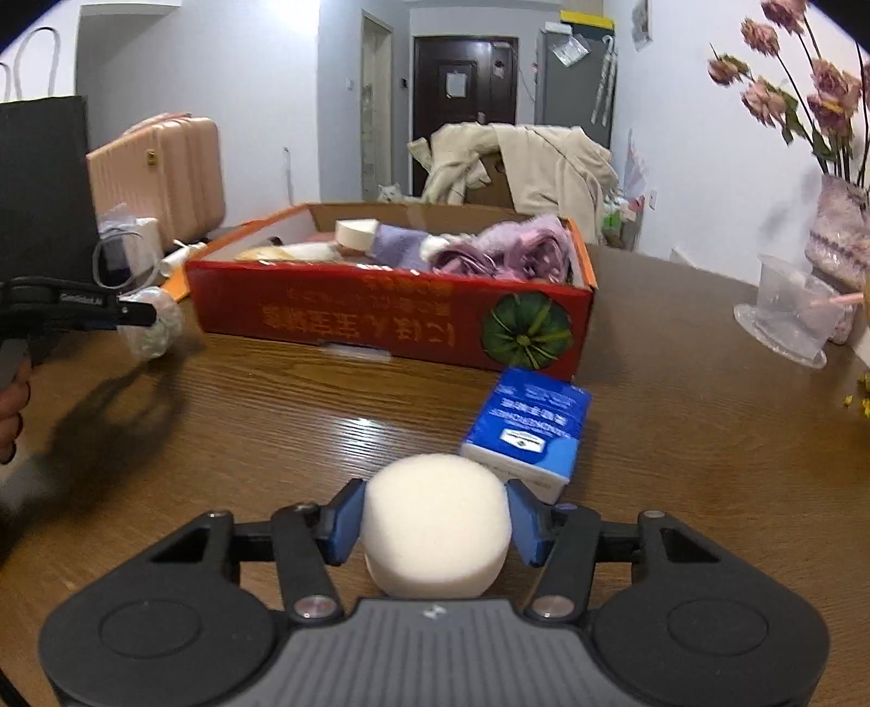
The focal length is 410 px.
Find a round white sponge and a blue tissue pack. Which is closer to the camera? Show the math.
Round white sponge: pixel (438, 522), depth ≈ 11.4 cm
Blue tissue pack: pixel (530, 430), depth ≈ 19.2 cm
Depths: 11.4 < 19.2
Answer: round white sponge
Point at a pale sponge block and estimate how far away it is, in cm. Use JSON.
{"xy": [356, 234], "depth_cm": 35.9}
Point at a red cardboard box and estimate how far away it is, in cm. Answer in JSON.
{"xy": [381, 321], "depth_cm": 27.1}
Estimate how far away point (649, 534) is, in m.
0.07
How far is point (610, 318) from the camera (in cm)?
35.5
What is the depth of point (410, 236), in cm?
38.5
